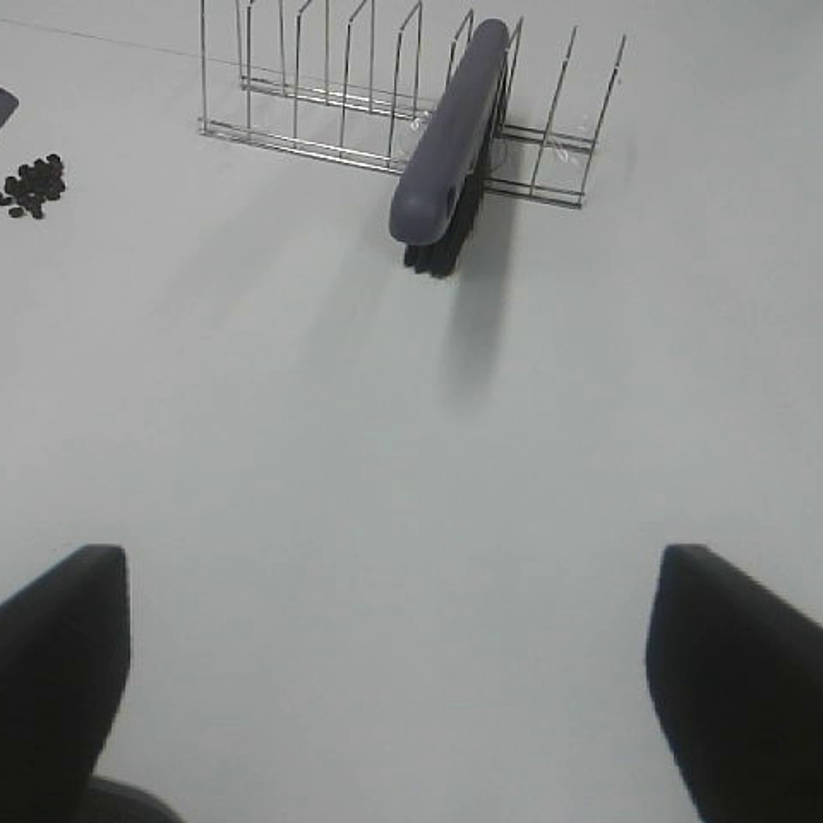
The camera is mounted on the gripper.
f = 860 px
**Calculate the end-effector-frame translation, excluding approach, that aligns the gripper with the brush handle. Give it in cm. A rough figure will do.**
About 2 cm right and 1 cm up.

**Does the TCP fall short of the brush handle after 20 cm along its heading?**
Yes.

